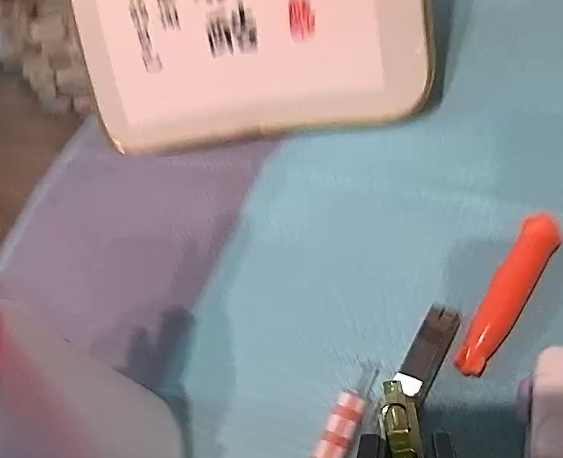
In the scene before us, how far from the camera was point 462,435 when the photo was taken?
138 mm

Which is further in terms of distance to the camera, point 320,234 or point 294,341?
point 320,234

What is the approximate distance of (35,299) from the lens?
252 mm

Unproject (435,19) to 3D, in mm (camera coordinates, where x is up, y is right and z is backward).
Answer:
(133, 86, -271)

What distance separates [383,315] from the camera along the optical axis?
17.2cm

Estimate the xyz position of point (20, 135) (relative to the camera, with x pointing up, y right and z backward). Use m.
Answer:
(0.375, -0.966, -1.586)

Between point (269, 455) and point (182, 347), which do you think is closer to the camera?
point (269, 455)

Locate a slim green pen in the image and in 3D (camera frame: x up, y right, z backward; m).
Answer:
(405, 455), at (-0.058, 0.031, -0.112)

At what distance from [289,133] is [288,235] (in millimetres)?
64

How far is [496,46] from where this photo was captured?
24.0cm

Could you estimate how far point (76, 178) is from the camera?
0.979 ft

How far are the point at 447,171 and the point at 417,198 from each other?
19 mm

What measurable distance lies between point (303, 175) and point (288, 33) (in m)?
0.069

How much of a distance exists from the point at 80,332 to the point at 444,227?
177mm

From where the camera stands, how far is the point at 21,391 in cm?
10.6

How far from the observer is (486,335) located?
0.481 feet

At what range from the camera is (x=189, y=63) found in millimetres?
242

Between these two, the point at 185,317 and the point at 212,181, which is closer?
the point at 185,317
